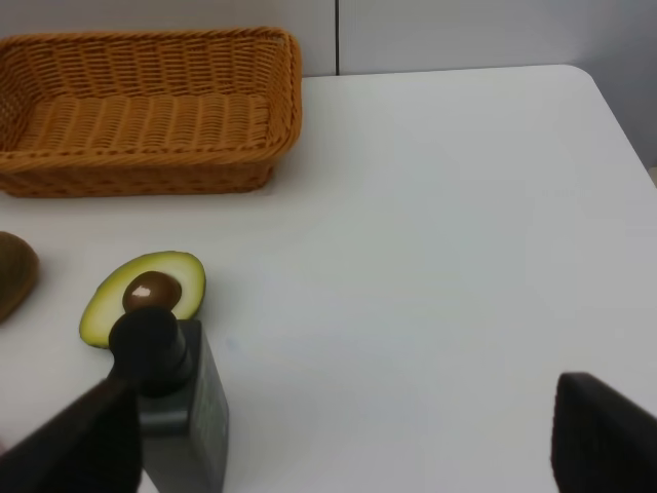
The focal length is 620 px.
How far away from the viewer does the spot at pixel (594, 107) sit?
roughly 63 cm
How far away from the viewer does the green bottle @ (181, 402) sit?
roughly 30 cm
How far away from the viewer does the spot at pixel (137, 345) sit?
roughly 29 cm
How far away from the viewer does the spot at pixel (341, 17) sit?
roughly 63 cm
